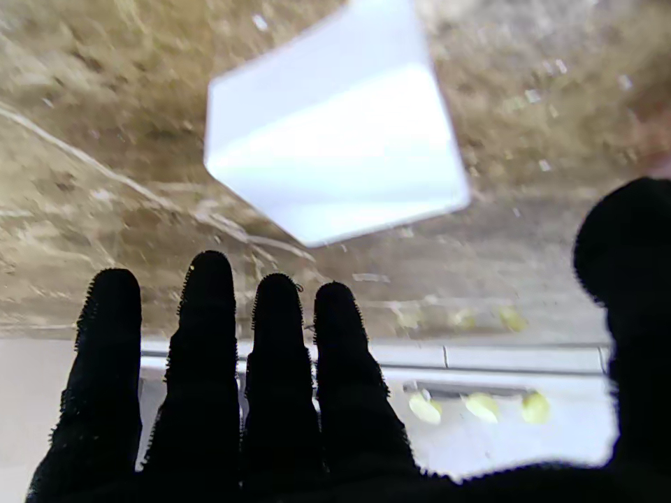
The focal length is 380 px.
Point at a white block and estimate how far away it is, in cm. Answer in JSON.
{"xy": [329, 151], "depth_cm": 9.4}
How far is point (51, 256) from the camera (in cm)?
22.3
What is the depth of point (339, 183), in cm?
10.6
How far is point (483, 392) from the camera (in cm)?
55.5
